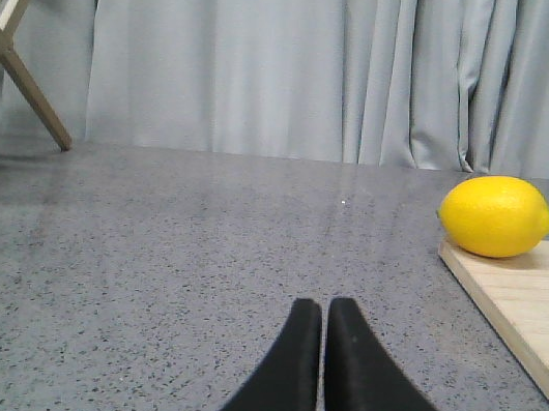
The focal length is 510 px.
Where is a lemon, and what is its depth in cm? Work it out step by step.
Position in the image: (496, 215)
Edge pixels: (496, 176), (496, 257)
Span in pixels = 257 − 176 = 81 px
True span ≈ 6.5 cm
Distance from the camera = focal length × true span ÷ span in pixels = 510 × 6.5 ÷ 81 = 40.9 cm
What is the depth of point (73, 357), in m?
0.28
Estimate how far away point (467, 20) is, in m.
0.73
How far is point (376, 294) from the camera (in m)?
0.38
